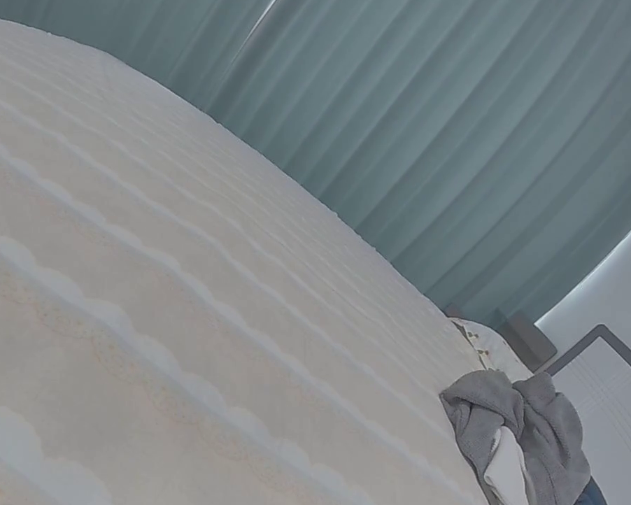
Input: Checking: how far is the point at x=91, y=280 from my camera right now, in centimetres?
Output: About 15.3 centimetres
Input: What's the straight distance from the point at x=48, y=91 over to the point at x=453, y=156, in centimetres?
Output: About 145.1 centimetres
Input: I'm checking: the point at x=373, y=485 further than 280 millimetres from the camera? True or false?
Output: False
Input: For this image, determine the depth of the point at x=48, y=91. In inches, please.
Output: About 13.7 inches
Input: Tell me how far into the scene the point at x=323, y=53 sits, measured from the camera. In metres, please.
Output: About 1.408 metres
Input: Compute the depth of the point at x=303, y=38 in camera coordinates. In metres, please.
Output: About 1.390 metres
